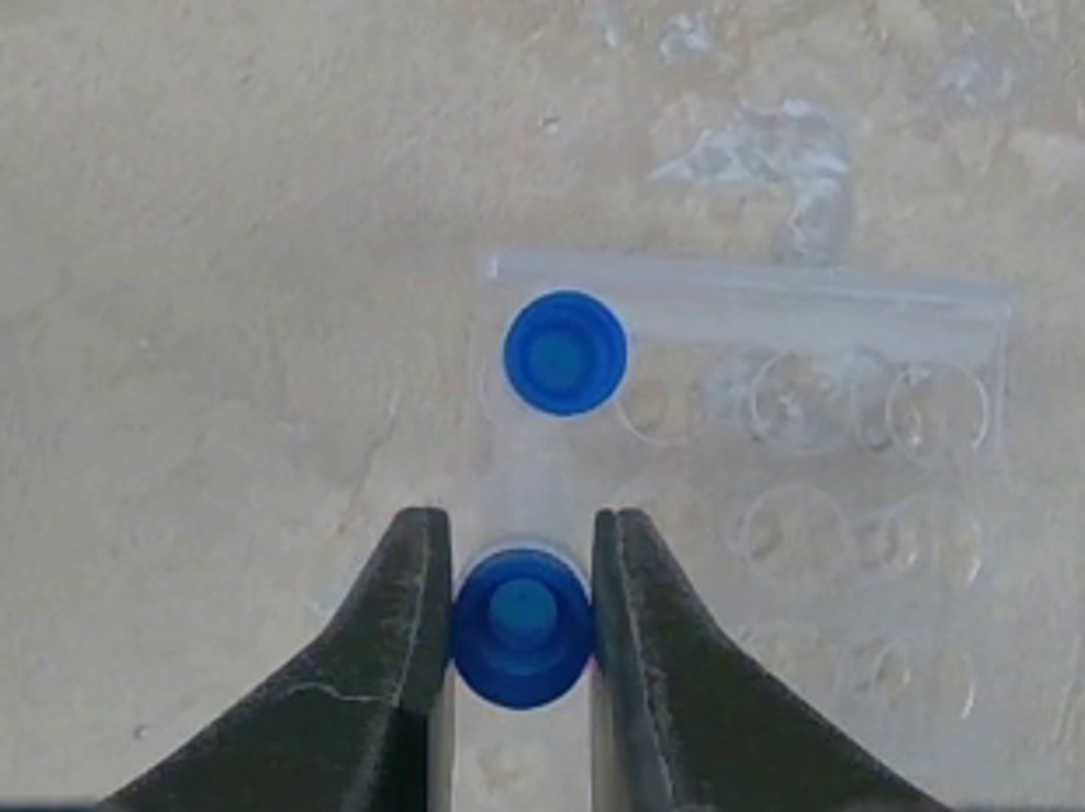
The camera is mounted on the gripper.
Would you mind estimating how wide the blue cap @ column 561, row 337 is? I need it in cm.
Best guess: 1.3 cm.

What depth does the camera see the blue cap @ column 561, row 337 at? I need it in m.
0.158 m or so.

